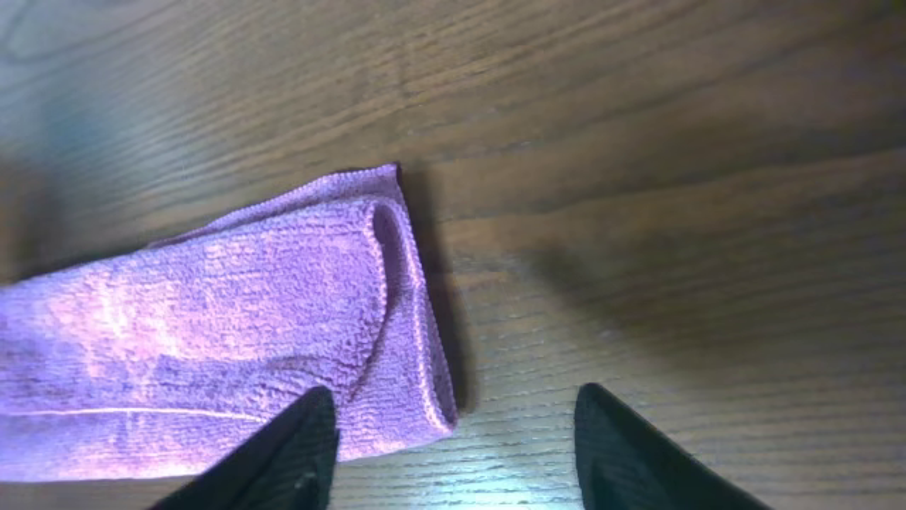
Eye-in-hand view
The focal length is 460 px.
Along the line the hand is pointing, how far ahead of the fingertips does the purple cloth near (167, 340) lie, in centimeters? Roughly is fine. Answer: 10
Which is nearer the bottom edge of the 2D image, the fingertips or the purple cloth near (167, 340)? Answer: the fingertips
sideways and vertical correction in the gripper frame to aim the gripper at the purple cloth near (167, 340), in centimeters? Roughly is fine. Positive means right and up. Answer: (-13, -5)
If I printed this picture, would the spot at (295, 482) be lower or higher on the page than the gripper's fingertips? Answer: lower
